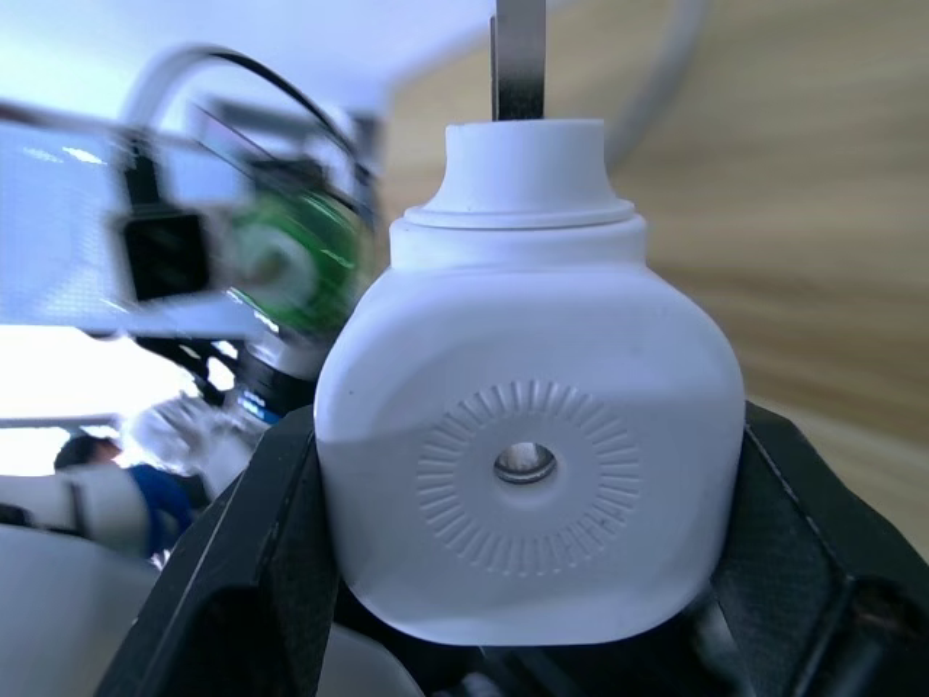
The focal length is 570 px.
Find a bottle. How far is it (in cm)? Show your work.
Location: (530, 407)
Edges: (529, 121), (529, 643)
Size in the image = 643 - 121 = 522 px
Physical size ≈ 7.3 cm
Distance from the camera = focal length × physical size / size in the image = 570 × 7.3 / 522 = 8.0 cm
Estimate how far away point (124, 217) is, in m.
0.242
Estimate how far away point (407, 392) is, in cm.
7.1
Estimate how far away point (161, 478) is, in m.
0.372
